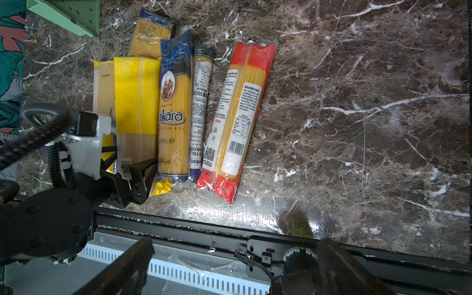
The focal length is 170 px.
Question: Give the up/down error between the gripper's forward axis and the yellow packet at x=136, y=94, measured in the wrist camera view. I need it in m.
Answer: 0.037 m up.

Question: Relative to my gripper, is the yellow packet at x=136, y=94 on the left or the right?
Answer: Left.

Question: how far to the Ankara packet at x=175, y=114 from the fingertips
I need it in m.
Answer: 0.275 m.

Question: How far should the end effector advance along its axis to be level with the yellow packet at x=136, y=94 (m)?
Answer: 0.282 m.

